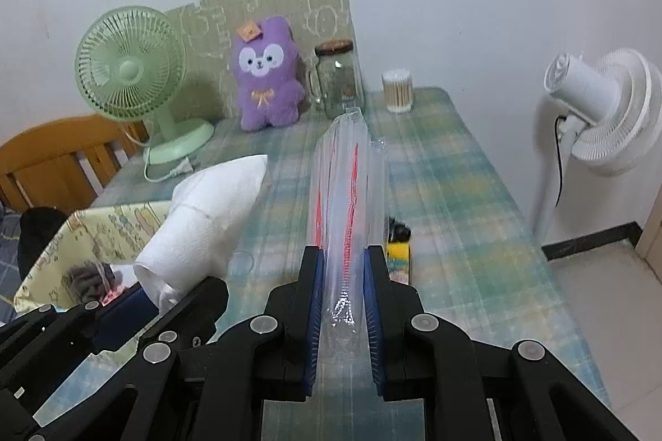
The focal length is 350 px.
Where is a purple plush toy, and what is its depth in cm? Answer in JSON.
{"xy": [264, 63], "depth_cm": 63.2}
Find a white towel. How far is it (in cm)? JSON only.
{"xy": [192, 245], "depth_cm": 12.8}
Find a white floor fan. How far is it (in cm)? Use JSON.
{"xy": [616, 101], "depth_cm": 52.2}
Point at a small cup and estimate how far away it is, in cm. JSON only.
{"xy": [395, 81], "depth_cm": 61.4}
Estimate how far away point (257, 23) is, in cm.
66.4
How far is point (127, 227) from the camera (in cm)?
34.4
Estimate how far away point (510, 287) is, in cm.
28.8
